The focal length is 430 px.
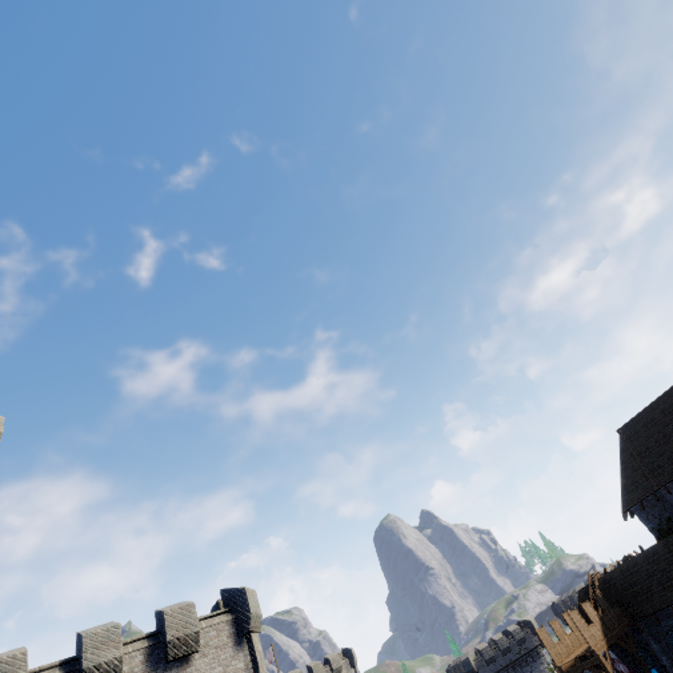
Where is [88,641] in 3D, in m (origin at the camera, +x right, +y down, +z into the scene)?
(-9.41, 11.61, 16.97)

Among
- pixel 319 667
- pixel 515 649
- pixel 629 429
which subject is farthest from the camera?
pixel 515 649

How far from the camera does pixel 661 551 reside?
31.6 m

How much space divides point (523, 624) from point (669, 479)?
40.8m

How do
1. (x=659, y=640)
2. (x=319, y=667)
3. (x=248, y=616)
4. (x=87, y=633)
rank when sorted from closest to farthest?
(x=87, y=633)
(x=248, y=616)
(x=659, y=640)
(x=319, y=667)

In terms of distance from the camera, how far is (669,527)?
32.7 metres

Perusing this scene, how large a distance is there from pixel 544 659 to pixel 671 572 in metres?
36.8

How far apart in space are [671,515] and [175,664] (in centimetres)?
3561

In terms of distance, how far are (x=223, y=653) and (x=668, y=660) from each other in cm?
3103

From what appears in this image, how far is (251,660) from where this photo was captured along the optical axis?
19467mm

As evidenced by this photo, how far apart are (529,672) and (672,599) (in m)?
36.3

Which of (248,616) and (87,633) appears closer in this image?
(87,633)

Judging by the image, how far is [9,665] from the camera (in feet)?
51.0

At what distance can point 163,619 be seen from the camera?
1872cm

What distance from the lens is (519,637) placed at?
5743cm

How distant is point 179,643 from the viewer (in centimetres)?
1834

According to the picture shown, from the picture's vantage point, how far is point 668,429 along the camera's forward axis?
113 feet

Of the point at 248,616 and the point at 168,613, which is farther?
the point at 248,616

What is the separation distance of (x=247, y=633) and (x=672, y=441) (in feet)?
112

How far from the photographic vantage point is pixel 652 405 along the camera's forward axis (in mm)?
36525

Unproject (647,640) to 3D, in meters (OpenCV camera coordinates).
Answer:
(22.31, 21.65, 30.56)

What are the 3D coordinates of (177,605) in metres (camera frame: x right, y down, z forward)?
(-6.93, 11.82, 19.44)

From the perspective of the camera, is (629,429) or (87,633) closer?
(87,633)
